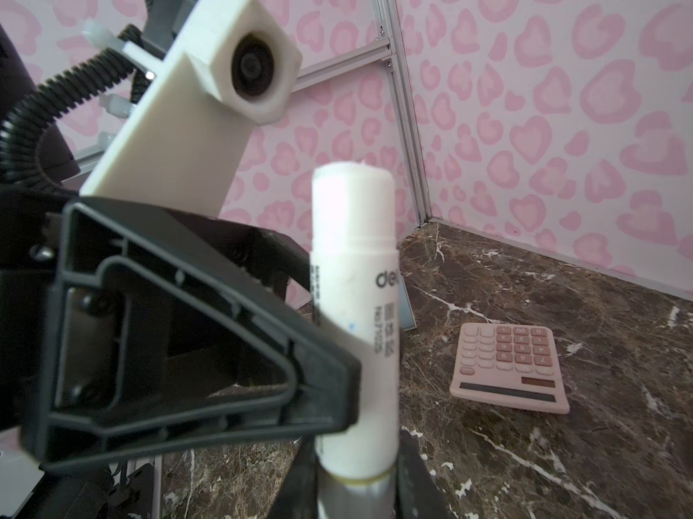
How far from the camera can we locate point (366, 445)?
0.07 meters

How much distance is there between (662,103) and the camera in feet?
1.14

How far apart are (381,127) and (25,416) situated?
742 mm

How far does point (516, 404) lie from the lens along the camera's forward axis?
12.00 inches

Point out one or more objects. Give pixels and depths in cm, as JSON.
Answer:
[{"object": "glue stick", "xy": [354, 288], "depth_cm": 6.8}]

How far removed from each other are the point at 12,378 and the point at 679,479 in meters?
0.45

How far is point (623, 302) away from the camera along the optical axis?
1.328 feet

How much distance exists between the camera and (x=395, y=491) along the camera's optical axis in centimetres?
7.7

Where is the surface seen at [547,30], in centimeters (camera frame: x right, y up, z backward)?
(29.0, 30.9, -41.3)

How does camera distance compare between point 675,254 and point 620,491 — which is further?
point 675,254

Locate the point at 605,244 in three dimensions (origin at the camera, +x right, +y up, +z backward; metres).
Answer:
(0.428, 0.023, -0.470)

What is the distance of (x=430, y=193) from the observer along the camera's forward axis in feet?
2.60

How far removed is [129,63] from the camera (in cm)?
10.2

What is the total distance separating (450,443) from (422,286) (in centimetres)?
28.3

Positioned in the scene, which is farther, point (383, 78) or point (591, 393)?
point (383, 78)

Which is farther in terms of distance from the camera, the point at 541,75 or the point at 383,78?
the point at 383,78

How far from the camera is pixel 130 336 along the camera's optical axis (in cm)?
7.8

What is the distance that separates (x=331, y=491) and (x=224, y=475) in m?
0.42
